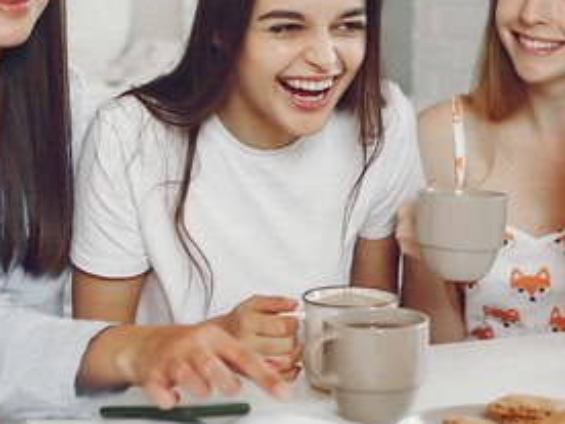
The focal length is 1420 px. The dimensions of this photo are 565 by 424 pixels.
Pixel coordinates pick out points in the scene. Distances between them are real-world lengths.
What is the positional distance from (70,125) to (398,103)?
1.39 ft

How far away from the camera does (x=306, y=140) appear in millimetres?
1751

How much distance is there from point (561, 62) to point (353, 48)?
1.20 ft

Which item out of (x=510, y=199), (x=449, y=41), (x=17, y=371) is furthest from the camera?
(x=449, y=41)

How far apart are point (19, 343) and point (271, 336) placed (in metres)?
0.23

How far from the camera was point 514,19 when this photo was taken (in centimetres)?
189

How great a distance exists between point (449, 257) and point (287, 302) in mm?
203

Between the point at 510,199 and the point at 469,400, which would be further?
the point at 510,199

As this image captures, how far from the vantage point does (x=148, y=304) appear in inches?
69.2

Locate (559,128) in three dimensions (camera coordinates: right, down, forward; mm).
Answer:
(386, -117, 1977)

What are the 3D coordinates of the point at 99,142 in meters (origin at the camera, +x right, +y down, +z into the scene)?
(-0.22, -0.08, 1.68)

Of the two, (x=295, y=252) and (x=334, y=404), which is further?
(x=295, y=252)

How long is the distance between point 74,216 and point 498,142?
0.63 m

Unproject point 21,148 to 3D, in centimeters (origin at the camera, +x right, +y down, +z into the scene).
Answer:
(-30, -7, 161)

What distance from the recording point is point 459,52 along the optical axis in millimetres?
4272

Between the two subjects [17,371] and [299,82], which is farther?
[299,82]

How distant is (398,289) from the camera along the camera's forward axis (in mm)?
1956

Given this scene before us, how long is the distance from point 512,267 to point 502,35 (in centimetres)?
31

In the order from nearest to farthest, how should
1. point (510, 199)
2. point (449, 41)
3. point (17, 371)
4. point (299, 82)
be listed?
point (17, 371) < point (299, 82) < point (510, 199) < point (449, 41)

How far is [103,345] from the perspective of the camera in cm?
126

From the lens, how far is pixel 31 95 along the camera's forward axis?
1.63 m

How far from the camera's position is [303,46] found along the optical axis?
63.1 inches

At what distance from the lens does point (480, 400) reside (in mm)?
1314
